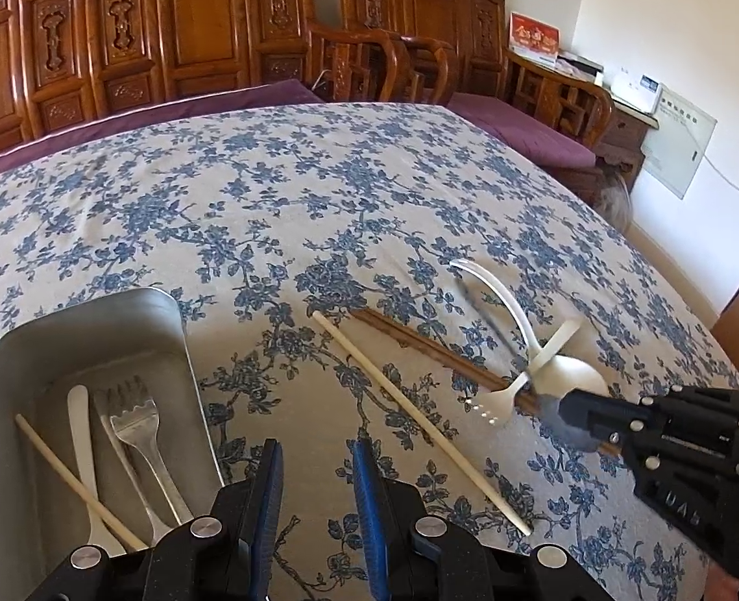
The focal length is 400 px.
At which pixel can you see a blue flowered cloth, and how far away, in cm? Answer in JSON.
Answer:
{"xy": [320, 203], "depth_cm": 37.0}

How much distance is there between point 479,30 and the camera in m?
1.277

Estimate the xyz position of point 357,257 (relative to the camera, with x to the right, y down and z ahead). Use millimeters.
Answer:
(-10, -34, 323)

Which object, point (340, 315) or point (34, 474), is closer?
point (34, 474)

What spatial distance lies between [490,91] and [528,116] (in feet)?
0.906

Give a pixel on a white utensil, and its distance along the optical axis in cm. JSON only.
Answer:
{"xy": [82, 450], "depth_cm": 16.0}

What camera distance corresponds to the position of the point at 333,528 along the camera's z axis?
0.556ft

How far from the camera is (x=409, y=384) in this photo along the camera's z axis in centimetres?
24.0

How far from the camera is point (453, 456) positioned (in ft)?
0.678

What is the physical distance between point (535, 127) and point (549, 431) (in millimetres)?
1183

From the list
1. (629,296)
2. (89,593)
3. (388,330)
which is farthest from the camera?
(629,296)

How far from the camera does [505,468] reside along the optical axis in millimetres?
207

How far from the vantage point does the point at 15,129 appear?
30.36 inches

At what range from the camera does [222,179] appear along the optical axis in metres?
0.399

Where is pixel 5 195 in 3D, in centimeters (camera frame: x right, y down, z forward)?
(-47.7, -16.7, 35.7)

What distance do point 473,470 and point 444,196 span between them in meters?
0.306

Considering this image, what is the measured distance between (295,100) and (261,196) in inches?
29.46

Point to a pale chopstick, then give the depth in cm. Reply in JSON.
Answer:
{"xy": [74, 482], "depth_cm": 14.3}

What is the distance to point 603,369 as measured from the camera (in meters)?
0.278

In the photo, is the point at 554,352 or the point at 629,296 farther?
the point at 629,296
